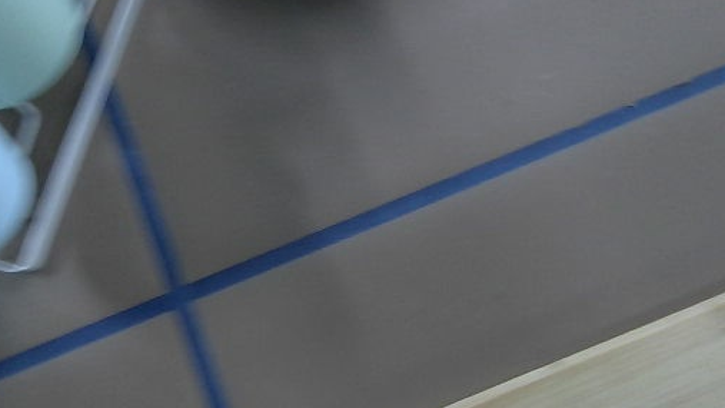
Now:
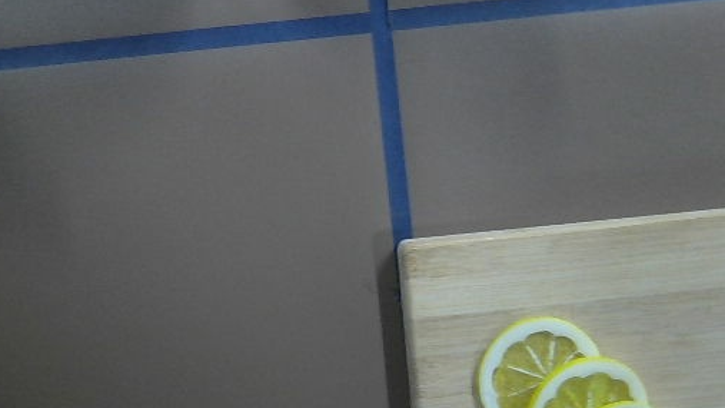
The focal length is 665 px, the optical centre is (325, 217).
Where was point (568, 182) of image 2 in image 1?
[379, 392]
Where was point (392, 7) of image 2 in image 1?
[189, 282]
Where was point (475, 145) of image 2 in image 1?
[287, 382]
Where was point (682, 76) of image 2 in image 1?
[451, 269]
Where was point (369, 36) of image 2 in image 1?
[176, 312]
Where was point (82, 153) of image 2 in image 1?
out of view
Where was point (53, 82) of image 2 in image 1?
out of view
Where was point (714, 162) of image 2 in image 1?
[503, 336]
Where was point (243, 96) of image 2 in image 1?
[75, 397]
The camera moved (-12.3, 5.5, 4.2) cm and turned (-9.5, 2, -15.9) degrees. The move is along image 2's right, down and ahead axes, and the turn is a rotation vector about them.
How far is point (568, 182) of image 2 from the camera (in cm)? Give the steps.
In image 1: (379, 392)
Lens distortion: small
Without the rotation = (379, 392) rotated by (9.5, -2, 15.9) degrees = (321, 284)
Shift in x = 321 - 568 = -247 px
Pixels from centre = 321 - 325 = -4 px
Depth = (focal length * move right - pixels from centre * move ahead) / shift = (665 * (-12.3) - (-4) * 4.2) / (-247) = (-8179.5 - (-16.8)) / (-247) = -8162.7 / (-247) = 33.0 cm
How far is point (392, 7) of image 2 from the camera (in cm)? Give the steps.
In image 1: (189, 282)
Lens distortion: small
Without the rotation = (189, 282) rotated by (9.5, -2, 15.9) degrees = (167, 130)
Shift in x = 167 - 392 = -225 px
Pixels from centre = 167 - 325 = -158 px
Depth = (focal length * move right - pixels from centre * move ahead) / shift = (665 * (-12.3) - (-158) * 4.2) / (-225) = (-8179.5 - (-663.6)) / (-225) = -7515.9 / (-225) = 33.4 cm
